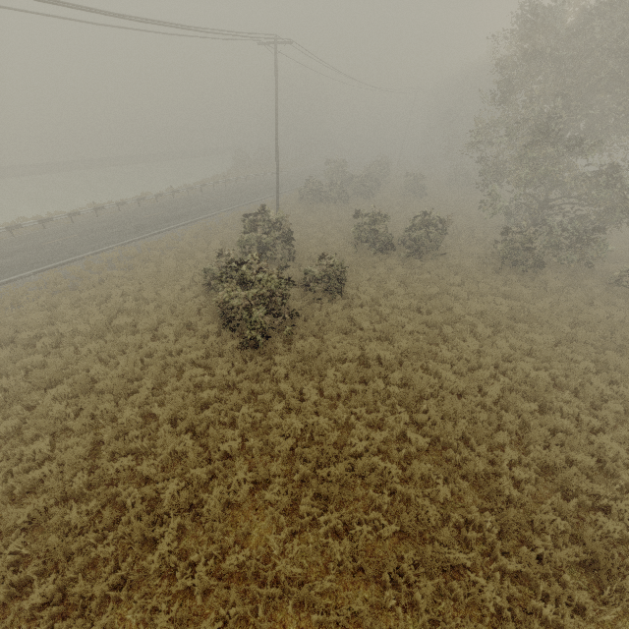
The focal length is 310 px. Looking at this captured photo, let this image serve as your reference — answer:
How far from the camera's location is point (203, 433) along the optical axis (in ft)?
29.9

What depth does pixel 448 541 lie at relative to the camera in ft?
21.9

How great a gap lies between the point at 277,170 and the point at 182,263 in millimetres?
12625

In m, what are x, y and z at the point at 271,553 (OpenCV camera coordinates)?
(-0.91, 5.07, 6.66)

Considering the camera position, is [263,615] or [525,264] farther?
[525,264]

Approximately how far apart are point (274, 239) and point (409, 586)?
1468 centimetres

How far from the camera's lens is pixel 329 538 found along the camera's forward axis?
6.56 meters

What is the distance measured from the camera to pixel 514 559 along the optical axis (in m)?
6.38

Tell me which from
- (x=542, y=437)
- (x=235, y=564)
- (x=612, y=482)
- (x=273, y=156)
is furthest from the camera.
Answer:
(x=273, y=156)

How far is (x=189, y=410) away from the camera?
9.08 meters

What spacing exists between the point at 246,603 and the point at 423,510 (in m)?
4.11

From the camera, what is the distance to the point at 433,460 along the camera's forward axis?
855 centimetres

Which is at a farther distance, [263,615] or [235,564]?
[235,564]

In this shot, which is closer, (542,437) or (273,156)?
(542,437)

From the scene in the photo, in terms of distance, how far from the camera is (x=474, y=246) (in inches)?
878

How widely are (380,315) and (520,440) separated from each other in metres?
7.26

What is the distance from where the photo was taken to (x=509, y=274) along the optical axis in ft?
59.6

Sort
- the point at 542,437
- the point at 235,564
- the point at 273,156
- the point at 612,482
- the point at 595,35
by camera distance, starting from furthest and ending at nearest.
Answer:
the point at 273,156 > the point at 595,35 > the point at 542,437 > the point at 612,482 > the point at 235,564
